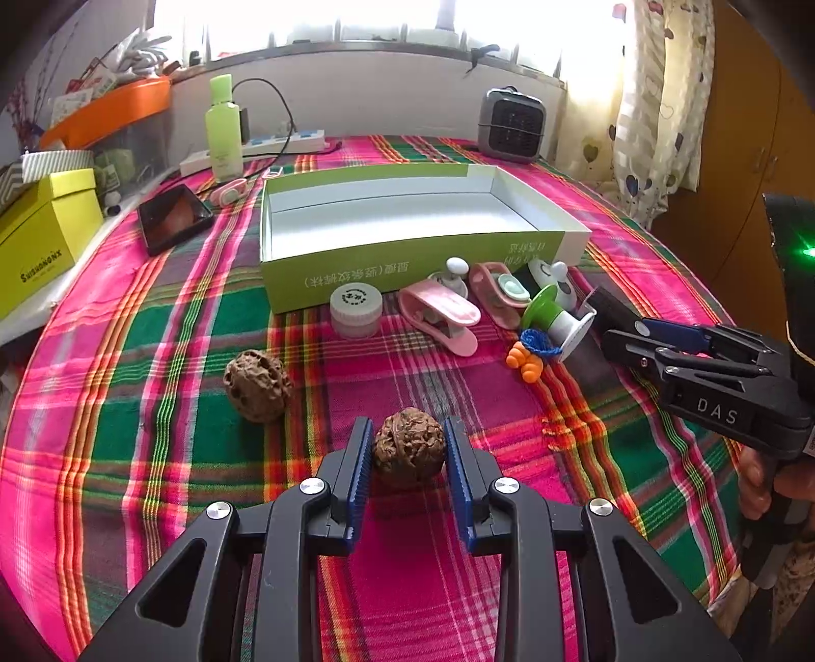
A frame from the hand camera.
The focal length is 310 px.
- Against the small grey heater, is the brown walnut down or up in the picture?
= down
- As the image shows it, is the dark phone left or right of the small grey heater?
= left
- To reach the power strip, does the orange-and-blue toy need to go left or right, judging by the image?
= left
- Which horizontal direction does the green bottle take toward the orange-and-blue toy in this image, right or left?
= right
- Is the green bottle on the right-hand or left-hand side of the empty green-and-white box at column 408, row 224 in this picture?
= left
